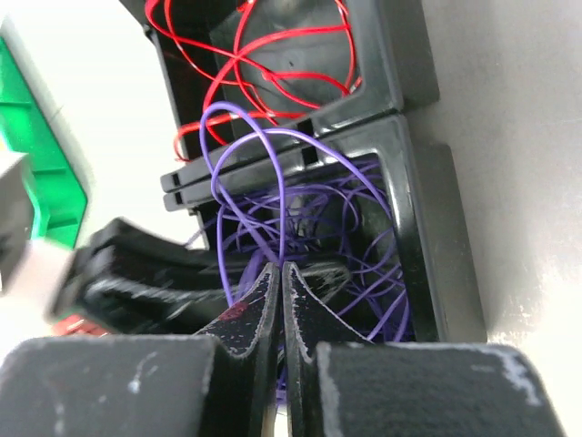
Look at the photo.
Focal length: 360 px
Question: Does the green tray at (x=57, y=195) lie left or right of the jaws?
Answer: left

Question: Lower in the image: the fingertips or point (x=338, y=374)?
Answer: point (x=338, y=374)

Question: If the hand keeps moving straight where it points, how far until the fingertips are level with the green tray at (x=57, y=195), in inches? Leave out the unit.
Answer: 8.9

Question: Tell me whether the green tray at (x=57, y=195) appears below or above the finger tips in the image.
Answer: above

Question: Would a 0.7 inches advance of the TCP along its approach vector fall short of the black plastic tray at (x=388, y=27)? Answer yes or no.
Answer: yes

